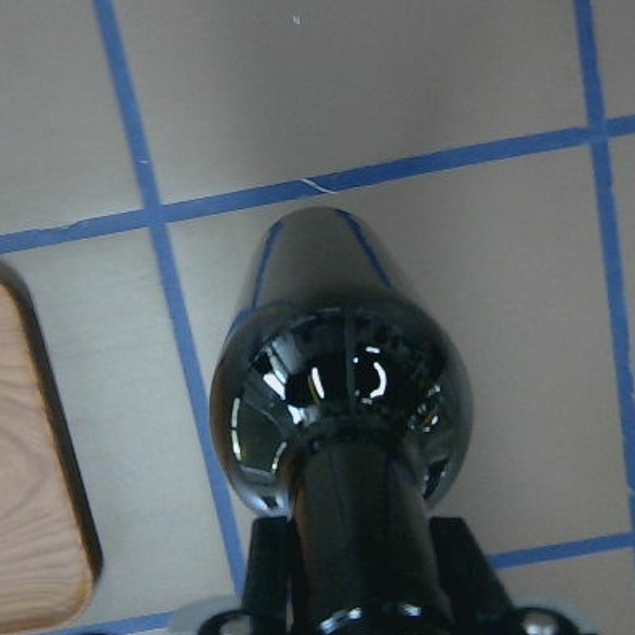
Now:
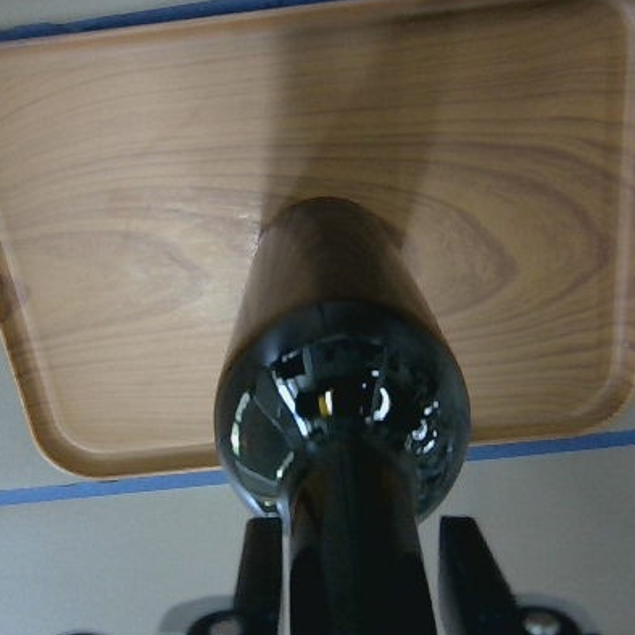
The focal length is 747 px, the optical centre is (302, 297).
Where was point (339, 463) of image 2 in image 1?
moved
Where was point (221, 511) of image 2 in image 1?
out of view
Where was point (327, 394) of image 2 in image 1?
moved
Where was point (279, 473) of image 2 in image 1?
moved
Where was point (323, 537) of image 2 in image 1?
moved
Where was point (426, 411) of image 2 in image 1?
moved
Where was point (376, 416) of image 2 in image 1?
moved
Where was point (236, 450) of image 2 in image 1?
moved
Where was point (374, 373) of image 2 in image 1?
moved
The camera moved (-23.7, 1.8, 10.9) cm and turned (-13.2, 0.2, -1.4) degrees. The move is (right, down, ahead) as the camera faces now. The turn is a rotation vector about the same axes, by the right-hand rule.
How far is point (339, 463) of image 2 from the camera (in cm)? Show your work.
Match in image 1: it moved, so can't triangulate
Estimated depth ≈ 16.7 cm
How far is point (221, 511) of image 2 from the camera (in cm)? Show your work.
Match in image 1: out of view, so can't triangulate
Estimated depth ≈ 42.2 cm
